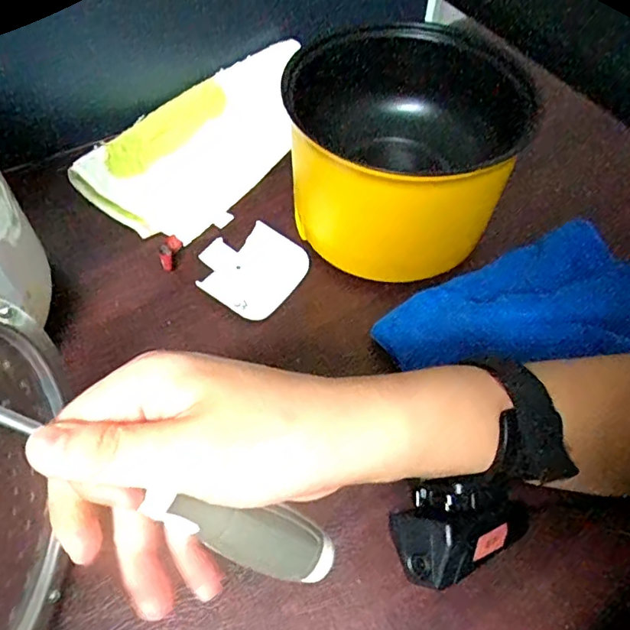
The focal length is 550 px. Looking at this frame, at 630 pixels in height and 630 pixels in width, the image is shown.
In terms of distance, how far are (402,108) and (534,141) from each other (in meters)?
0.124

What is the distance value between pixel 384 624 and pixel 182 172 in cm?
39.9

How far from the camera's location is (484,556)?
248 millimetres

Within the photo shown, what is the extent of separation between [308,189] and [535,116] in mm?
168

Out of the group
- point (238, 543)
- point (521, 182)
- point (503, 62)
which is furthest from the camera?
point (503, 62)

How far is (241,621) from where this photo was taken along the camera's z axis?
304 millimetres

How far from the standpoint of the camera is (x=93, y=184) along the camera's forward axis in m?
0.477

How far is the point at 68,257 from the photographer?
56.4 cm

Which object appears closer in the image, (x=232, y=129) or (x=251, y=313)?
(x=251, y=313)

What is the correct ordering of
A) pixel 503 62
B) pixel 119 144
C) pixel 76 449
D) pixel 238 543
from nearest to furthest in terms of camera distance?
pixel 76 449
pixel 238 543
pixel 503 62
pixel 119 144

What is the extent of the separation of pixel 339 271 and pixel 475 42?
0.231 m

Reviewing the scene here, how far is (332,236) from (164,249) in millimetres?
135

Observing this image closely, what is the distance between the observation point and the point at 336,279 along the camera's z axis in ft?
1.450

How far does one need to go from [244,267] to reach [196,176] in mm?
121

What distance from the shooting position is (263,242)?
0.449m

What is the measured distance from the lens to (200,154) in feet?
1.704

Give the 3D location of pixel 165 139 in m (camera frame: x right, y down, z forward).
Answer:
(-0.143, -0.168, 0.524)

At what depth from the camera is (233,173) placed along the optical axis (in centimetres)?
50.8

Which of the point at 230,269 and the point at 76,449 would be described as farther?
the point at 230,269

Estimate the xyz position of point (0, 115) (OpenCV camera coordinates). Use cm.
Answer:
(-29.0, -18.4, 50.6)

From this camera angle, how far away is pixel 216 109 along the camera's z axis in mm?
547

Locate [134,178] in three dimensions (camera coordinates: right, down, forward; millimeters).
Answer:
(-162, -123, 493)

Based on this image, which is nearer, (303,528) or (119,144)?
(303,528)
